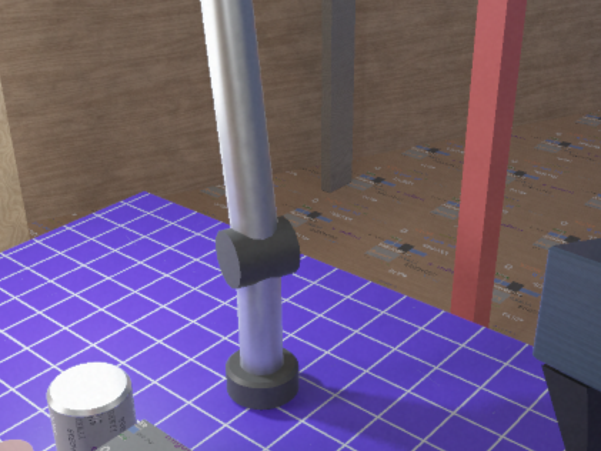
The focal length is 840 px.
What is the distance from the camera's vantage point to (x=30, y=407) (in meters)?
0.864

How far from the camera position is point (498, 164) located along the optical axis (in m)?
1.767

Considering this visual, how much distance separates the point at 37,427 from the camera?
83.6 centimetres

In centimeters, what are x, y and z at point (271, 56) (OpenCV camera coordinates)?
(-9.9, -58.3, 290.7)

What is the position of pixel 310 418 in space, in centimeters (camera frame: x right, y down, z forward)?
(1.0, 19.7, 84.8)

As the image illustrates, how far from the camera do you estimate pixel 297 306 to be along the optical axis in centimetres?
103.8

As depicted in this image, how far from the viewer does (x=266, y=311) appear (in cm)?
82.2

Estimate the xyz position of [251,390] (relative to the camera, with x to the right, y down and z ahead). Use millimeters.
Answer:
(-49, 167, 845)

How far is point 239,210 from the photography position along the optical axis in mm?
782

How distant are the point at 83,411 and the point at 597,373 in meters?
0.438

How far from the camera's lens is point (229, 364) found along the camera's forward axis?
0.872 m

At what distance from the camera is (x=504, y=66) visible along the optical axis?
1655 mm

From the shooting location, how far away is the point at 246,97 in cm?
74.9
